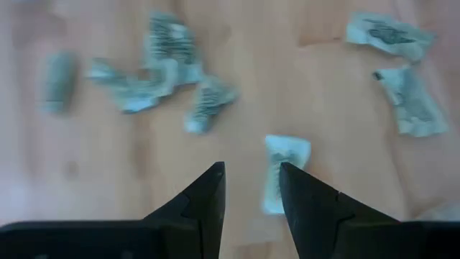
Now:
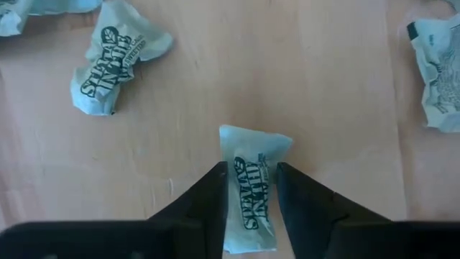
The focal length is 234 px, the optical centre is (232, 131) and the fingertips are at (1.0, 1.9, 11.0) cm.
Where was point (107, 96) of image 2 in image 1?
[205, 121]
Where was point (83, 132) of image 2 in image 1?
[189, 143]
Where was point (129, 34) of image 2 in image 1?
[216, 91]
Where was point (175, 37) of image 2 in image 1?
[240, 91]
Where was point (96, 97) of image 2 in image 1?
[200, 121]
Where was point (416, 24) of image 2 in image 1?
[381, 72]
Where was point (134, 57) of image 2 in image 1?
[219, 102]
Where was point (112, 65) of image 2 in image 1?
[208, 106]
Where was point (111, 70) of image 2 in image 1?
[207, 108]
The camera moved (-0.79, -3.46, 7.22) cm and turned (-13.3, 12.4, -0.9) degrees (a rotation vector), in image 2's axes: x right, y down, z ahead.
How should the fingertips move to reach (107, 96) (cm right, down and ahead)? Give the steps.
In image 1: (205, 121)
Lens distortion: small
Corrected for the turn = (205, 121) rotated by (13.3, -12.4, 0.9) degrees = (150, 62)
Parallax in x = 150 - 107 = 43 px
Pixels from centre = 150 - 232 = -82 px
Depth = (focal length * move right - pixels from centre * move ahead) / parallax = (234 * (-0.79) - (-82) * 7.22) / 43 = (-184.86 - (-592.04)) / 43 = 407.18 / 43 = 9.5 cm
Right of the camera = (x - centre x) * depth / focal length = (107 - 232) * 9.5 / 234 = -5.1 cm
Down from the camera = (y - centre y) * depth / focal length = (96 - 131) * 9.5 / 234 = -1.4 cm
Offset = (right, down, depth) - fingertips = (-5.1, -1.4, 9.5) - (1.0, 1.9, 11.0) = (-6.1, -3.3, -1.5) cm
Between the fingers? no
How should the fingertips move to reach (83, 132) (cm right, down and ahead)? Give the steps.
In image 1: (189, 143)
Lens distortion: small
Corrected for the turn = (189, 143) rotated by (13.3, -12.4, 0.9) degrees = (132, 86)
Parallax in x = 132 - 83 = 49 px
Pixels from centre = 132 - 232 = -100 px
Depth = (focal length * move right - pixels from centre * move ahead) / parallax = (234 * (-0.79) - (-100) * 7.22) / 49 = (-184.86 - (-722)) / 49 = 537.14 / 49 = 11.0 cm
Right of the camera = (x - centre x) * depth / focal length = (83 - 232) * 11.0 / 234 = -7.0 cm
Down from the camera = (y - centre y) * depth / focal length = (132 - 131) * 11.0 / 234 = 0.0 cm
Offset = (right, down, depth) - fingertips = (-7.0, 0.0, 11.0) - (1.0, 1.9, 11.0) = (-8.0, -1.9, 0.0) cm
Between the fingers? no
